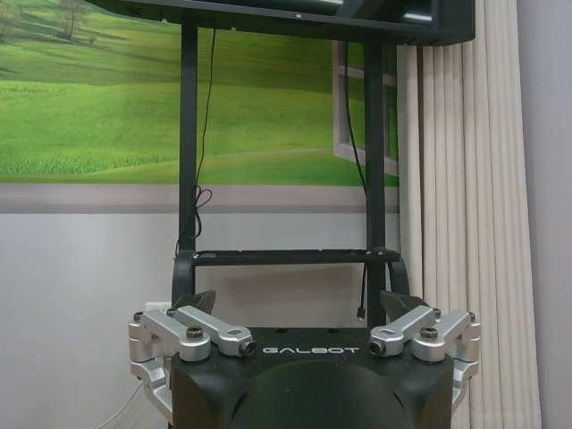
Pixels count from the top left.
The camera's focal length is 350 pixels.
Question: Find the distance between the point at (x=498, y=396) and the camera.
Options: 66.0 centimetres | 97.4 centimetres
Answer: 97.4 centimetres

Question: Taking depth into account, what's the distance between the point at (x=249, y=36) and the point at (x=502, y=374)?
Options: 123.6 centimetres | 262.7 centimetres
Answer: 123.6 centimetres

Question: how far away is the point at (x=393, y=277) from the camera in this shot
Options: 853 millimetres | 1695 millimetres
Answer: 853 millimetres

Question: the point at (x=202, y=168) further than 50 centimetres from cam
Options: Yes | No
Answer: Yes

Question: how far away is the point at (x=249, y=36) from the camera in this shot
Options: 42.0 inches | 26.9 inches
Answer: 42.0 inches

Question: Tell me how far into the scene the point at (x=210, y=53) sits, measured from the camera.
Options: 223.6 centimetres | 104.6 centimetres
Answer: 104.6 centimetres

